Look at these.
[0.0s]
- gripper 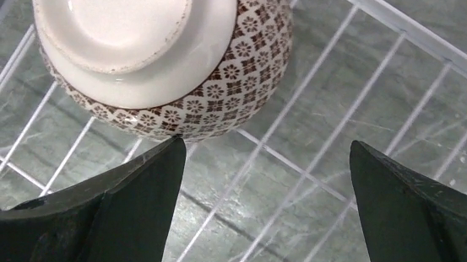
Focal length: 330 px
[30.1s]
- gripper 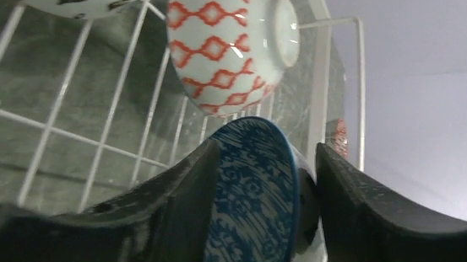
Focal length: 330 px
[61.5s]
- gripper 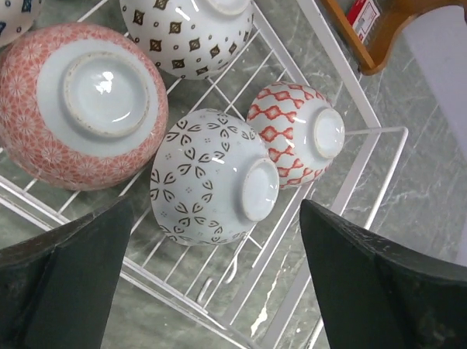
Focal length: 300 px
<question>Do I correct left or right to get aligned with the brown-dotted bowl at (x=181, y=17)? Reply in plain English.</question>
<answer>left</answer>
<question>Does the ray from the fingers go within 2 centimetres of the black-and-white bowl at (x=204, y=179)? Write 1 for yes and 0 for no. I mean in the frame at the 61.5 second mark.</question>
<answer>0</answer>
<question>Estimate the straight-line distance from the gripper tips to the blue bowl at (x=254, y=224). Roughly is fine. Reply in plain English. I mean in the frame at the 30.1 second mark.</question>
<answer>About 3 centimetres straight-line.</answer>
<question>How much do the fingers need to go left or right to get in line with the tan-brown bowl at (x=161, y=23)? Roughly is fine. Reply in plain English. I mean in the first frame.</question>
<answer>Probably 4 centimetres left.</answer>
